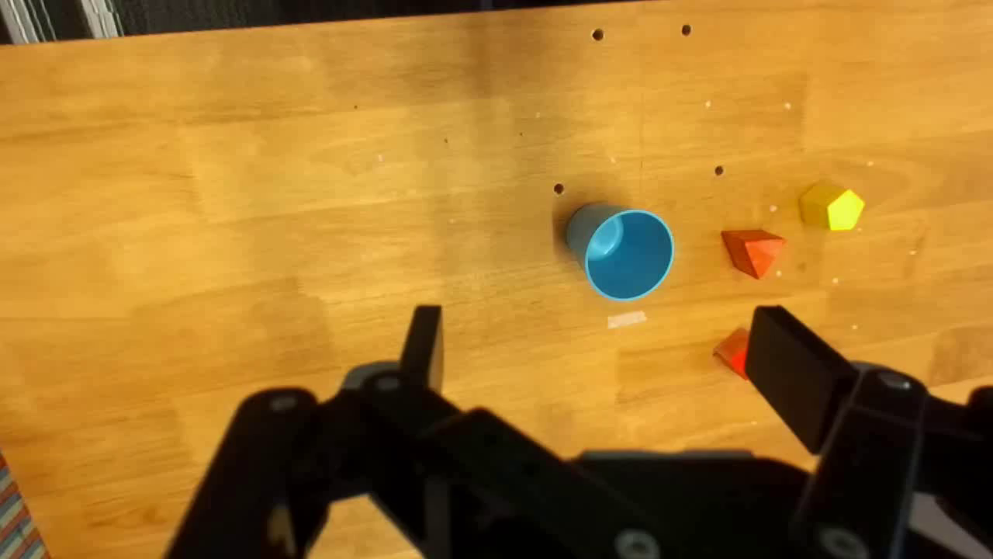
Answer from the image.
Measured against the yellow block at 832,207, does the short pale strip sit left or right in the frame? left
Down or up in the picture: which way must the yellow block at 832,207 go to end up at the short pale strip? down
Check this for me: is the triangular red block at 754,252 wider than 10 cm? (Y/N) N
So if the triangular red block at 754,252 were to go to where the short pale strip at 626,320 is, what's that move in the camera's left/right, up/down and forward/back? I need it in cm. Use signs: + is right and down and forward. (-11.0, +6.5, +3.9)
